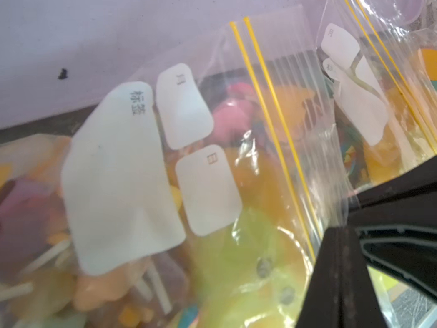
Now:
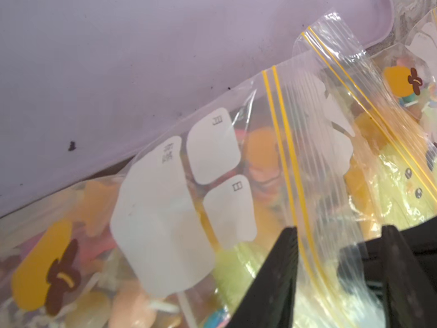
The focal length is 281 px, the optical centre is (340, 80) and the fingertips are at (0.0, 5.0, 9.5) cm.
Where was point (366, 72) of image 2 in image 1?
[401, 41]
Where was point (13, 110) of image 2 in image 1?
out of view
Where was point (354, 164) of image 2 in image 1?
[382, 140]
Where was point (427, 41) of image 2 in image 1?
out of view
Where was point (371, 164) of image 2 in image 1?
[399, 144]
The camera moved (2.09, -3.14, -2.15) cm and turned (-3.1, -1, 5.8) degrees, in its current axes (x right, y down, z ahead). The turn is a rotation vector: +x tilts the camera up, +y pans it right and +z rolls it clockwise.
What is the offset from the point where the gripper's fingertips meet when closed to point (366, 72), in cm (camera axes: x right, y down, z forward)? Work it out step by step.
Match in image 1: (401, 41)
Lens distortion: small
Without the rotation = (401, 41) rotated by (3.1, 1, -5.8) degrees = (402, 19)
Parallax in y = 19 - 72 = -53 px
Pixels from centre = 19 - 80 = -61 px
Depth = (focal length * move down - pixels from centre * move ahead) / parallax = (281 * (-3.14) - (-61) * (-2.15)) / (-53) = (-882.34 - 131.15) / (-53) = -1013.49 / (-53) = 19.1 cm
Right of the camera = (x - centre x) * depth / focal length = (366 - 340) * 19.1 / 281 = 1.8 cm
Down from the camera = (y - centre y) * depth / focal length = (72 - 80) * 19.1 / 281 = -0.5 cm
From the fingertips = (right, down, depth) - fingertips = (1.8, -0.5, 19.1) - (0.0, 5.0, 9.5) = (1.8, -5.5, 9.6) cm
Between the fingers? no
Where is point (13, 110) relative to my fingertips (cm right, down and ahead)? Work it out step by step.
Match in image 1: out of view, so can't triangulate
Depth by eye ~ 14.8 cm
Right of the camera = (x - centre x) * depth / focal length = (13 - 340) * 14.8 / 281 = -17.2 cm
Down from the camera = (y - centre y) * depth / focal length = (110 - 80) * 14.8 / 281 = 1.6 cm
From the fingertips = (right, down, depth) - fingertips = (-17.2, 1.6, 14.8) - (0.0, 5.0, 9.5) = (-17.2, -3.4, 5.3) cm
Between the fingers? no
